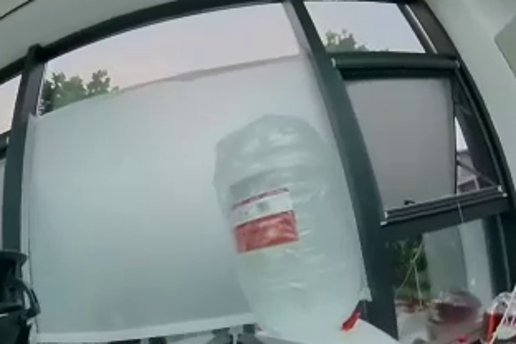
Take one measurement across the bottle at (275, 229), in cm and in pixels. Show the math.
Real span ≈ 24.3 cm
Edges: (234, 240), (351, 211)
Span in the image = √((351 − 234)² + (240 − 211)²) = 121 px
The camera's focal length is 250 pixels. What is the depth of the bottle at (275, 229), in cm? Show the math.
Distance from the camera = focal length × real span / span in the image = 250 × 24.3 / 121 = 50.2 cm
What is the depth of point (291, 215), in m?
0.448
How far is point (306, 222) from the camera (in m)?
0.443
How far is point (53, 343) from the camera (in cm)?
100.5
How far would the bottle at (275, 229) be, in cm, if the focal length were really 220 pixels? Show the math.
Distance from the camera = focal length × real span / span in the image = 220 × 24.3 / 121 = 44.2 cm
